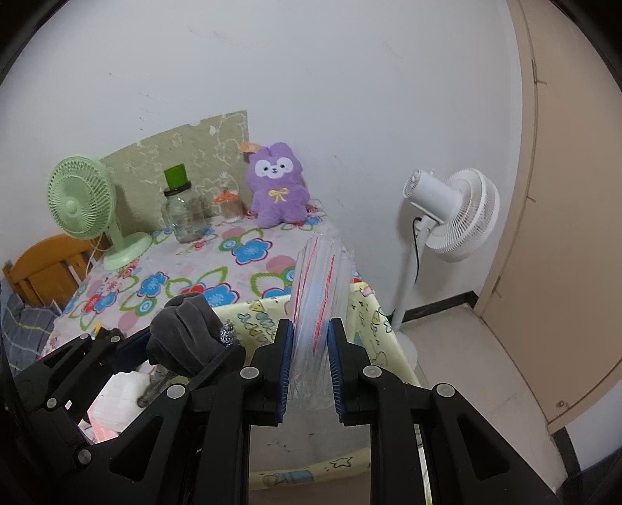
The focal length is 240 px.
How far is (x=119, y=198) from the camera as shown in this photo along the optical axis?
0.544 metres

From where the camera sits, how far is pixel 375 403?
6.7 centimetres

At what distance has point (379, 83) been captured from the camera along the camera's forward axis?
0.502 metres

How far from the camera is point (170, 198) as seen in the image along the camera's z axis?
1.535 ft

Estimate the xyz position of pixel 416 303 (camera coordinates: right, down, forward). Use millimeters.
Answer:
(524, 184, 1072)

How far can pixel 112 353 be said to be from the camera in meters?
0.092

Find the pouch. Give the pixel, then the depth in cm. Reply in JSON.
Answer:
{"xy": [187, 334], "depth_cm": 11.1}

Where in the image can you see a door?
[563, 232]

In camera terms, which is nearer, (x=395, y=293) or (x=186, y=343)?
(x=186, y=343)

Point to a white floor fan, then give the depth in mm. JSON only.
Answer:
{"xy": [455, 213], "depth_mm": 547}

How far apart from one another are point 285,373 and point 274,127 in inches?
24.39

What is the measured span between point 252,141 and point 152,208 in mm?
358

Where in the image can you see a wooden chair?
(42, 268)

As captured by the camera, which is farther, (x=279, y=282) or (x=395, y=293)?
(x=395, y=293)

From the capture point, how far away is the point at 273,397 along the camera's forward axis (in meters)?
0.071

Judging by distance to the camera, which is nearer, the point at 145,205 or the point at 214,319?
the point at 214,319

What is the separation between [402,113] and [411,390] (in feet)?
2.417

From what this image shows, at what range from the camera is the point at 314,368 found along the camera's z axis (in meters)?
0.117

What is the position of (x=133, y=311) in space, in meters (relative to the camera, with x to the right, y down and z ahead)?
(-0.325, 0.084, 0.351)

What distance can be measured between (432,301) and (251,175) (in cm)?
103.8

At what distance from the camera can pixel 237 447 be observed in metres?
0.046
